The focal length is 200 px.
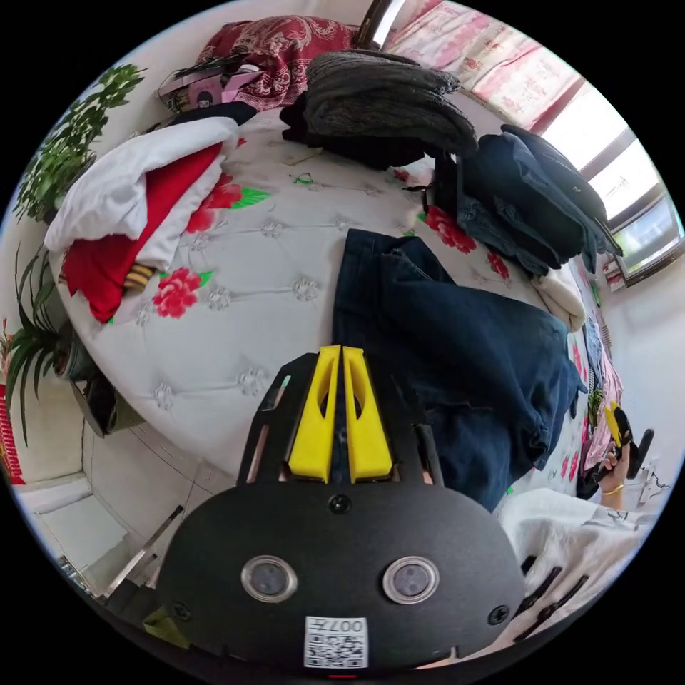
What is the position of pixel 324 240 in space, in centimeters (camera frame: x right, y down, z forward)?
(-3.3, -17.4, 30.0)

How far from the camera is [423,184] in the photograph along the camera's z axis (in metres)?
0.421

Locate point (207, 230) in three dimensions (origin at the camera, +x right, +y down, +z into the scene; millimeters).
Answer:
(-232, -199, 257)

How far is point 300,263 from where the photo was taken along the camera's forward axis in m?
0.282

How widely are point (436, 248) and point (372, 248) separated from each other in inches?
6.38

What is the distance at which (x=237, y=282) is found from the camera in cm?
25.3

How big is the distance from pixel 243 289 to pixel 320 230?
16.2 centimetres

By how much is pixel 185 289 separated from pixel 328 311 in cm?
21.7

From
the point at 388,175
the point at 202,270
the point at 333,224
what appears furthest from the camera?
the point at 388,175

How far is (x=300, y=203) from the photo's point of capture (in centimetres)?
30.8

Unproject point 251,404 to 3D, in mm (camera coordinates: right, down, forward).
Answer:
(-111, 68, 219)

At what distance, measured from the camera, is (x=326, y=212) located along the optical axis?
315 mm

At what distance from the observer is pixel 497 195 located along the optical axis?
0.276 metres

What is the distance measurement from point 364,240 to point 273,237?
0.148 m

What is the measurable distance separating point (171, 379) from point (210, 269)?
0.548 feet

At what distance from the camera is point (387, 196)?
367 millimetres

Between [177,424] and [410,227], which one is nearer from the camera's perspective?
[177,424]

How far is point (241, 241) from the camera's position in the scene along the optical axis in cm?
26.7

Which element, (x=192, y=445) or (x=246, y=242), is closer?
(x=192, y=445)

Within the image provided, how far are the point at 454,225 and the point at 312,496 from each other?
56.9cm

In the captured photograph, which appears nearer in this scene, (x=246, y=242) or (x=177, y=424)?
(x=177, y=424)

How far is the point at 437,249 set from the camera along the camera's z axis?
359mm

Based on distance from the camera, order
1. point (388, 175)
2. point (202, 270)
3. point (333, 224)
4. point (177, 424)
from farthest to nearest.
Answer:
point (388, 175)
point (333, 224)
point (202, 270)
point (177, 424)
